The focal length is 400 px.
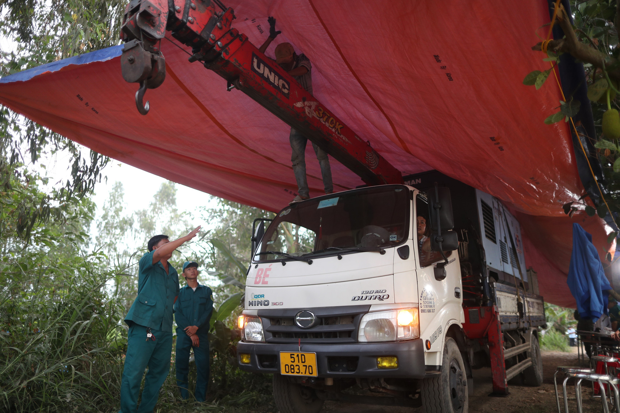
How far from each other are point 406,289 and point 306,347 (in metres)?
0.97

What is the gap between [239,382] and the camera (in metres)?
5.68

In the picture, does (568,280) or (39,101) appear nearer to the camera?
(39,101)

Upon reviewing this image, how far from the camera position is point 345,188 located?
6430mm

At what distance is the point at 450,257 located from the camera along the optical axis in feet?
13.8

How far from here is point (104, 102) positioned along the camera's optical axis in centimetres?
454

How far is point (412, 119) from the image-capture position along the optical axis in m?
4.14

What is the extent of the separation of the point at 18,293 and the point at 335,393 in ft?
13.5

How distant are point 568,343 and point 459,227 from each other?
1519cm

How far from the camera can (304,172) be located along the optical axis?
461 cm

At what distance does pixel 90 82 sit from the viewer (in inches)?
167

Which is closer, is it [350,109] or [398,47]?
[398,47]

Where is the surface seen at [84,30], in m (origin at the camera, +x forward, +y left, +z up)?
(5.77, 3.22, 2.52)

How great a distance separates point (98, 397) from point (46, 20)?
5.76 meters

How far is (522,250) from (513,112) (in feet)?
16.8

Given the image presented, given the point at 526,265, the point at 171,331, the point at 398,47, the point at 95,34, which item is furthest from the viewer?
the point at 526,265

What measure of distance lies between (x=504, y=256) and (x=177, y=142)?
16.4 ft

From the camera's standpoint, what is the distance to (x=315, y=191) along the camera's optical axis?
6.86 m

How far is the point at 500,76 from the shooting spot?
325 centimetres

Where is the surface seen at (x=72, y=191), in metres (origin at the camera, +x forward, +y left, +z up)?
(6.33, 3.72, 0.23)

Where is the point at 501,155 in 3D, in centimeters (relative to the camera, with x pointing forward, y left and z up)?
(424, -201, 54)

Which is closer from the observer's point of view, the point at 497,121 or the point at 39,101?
the point at 497,121

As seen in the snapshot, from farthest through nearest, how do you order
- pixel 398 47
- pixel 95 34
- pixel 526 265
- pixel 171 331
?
pixel 526 265, pixel 95 34, pixel 171 331, pixel 398 47
